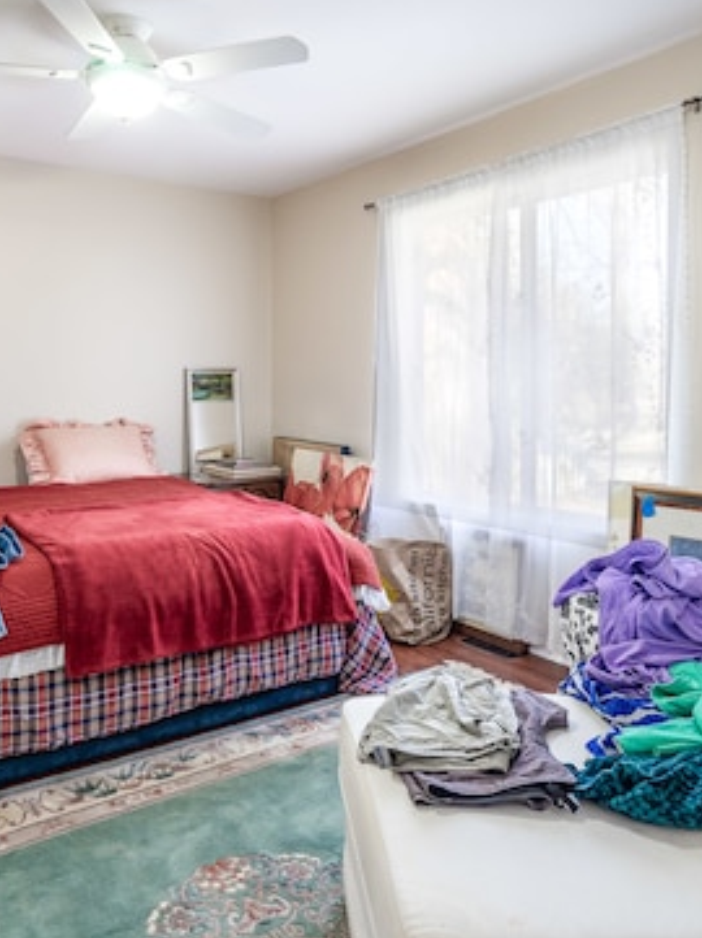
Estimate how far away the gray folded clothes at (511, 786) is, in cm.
136.7
